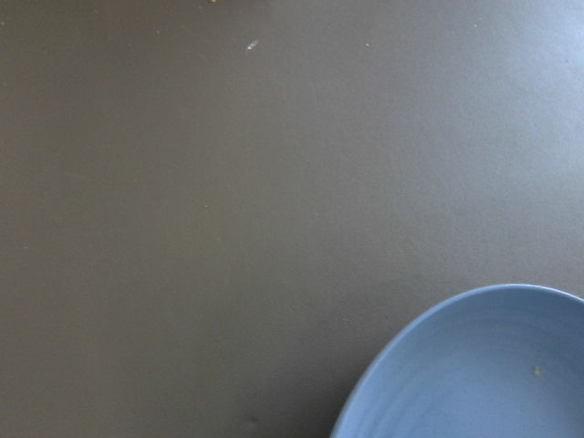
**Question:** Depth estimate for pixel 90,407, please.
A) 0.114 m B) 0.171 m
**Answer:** B

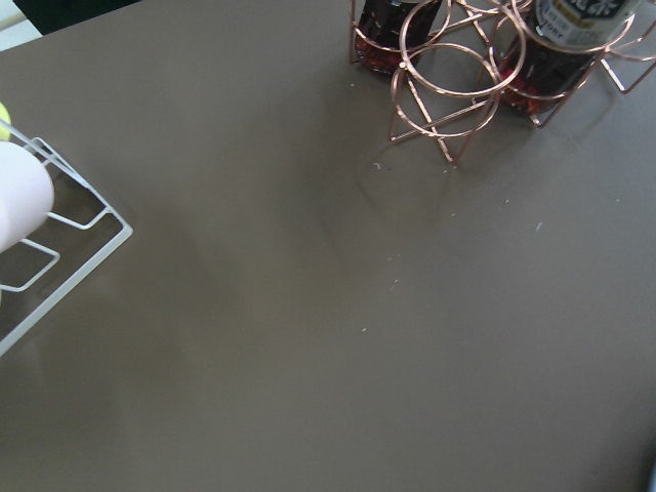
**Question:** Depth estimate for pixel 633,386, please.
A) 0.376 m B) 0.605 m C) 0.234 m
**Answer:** A

